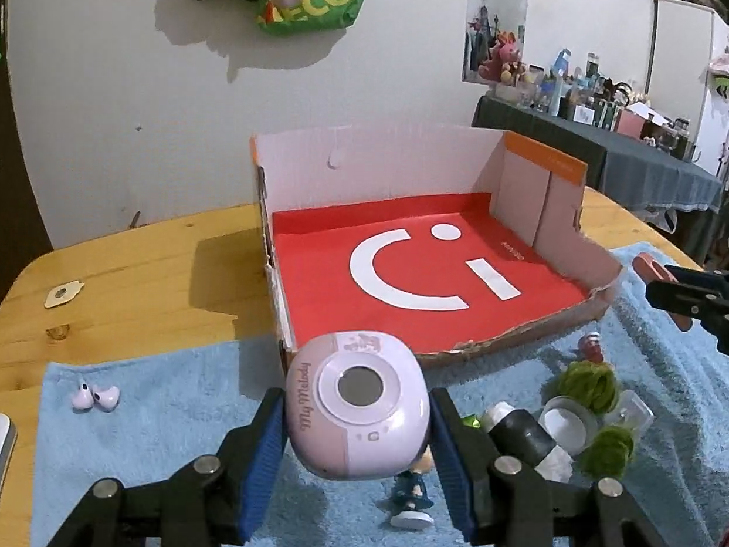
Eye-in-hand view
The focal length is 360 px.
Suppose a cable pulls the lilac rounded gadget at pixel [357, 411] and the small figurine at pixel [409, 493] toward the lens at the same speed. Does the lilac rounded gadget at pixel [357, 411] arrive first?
yes
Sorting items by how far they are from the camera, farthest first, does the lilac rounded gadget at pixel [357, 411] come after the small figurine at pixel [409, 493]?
yes
